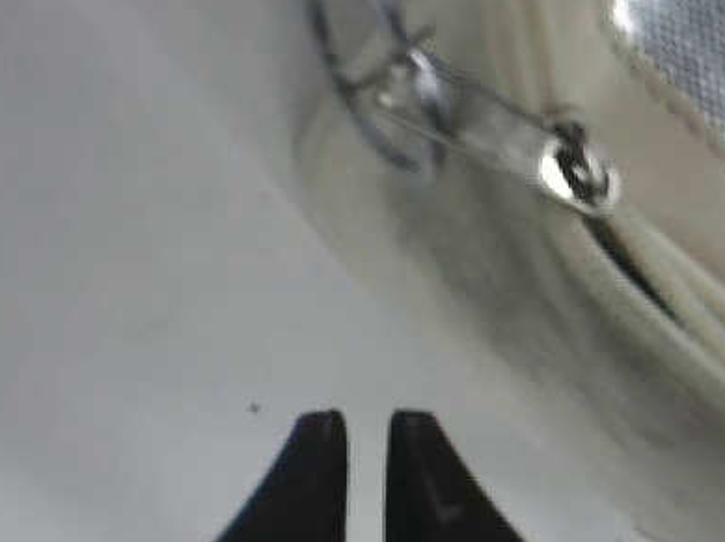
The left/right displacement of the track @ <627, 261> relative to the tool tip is 2.9cm to the right.
